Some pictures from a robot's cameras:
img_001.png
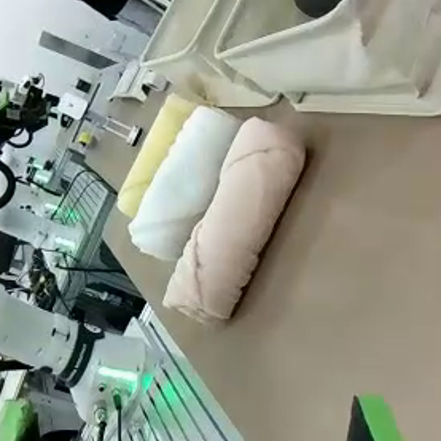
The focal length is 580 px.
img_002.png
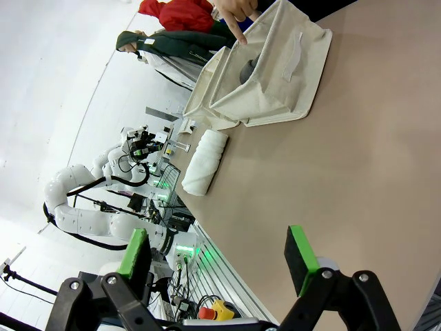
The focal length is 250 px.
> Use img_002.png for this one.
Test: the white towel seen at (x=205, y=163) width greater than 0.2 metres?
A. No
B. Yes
A. No
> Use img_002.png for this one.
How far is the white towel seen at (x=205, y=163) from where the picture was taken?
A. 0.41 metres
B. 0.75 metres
B. 0.75 metres
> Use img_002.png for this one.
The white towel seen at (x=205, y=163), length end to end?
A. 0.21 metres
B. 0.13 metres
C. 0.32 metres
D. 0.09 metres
A. 0.21 metres
